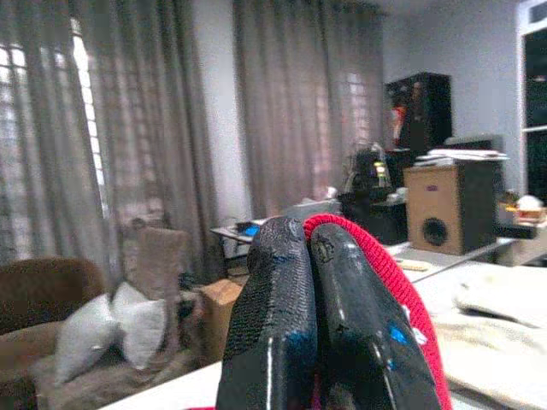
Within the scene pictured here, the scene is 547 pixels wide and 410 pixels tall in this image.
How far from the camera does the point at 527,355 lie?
583 mm

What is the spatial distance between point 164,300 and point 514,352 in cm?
107.7

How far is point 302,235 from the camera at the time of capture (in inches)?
3.52

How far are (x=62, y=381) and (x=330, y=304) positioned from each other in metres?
1.44

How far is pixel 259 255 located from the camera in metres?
0.08

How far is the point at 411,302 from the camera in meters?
0.09

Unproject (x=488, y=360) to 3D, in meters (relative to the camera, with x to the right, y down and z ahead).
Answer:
(0.363, 0.263, 0.591)

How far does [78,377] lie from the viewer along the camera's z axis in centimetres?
118.4

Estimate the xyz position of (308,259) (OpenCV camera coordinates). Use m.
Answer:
(0.007, 0.012, 0.079)

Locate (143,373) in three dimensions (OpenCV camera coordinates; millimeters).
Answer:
(-474, 592, 1226)

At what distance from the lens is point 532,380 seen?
1.737 ft

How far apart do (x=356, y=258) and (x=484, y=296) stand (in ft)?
2.73

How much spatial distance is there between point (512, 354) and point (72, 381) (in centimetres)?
128.8

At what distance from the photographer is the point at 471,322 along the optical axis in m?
0.68

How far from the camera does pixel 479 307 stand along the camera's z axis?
0.75m

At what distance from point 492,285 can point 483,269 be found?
1.074 feet

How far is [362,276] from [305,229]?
0.098ft

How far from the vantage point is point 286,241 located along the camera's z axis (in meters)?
0.08
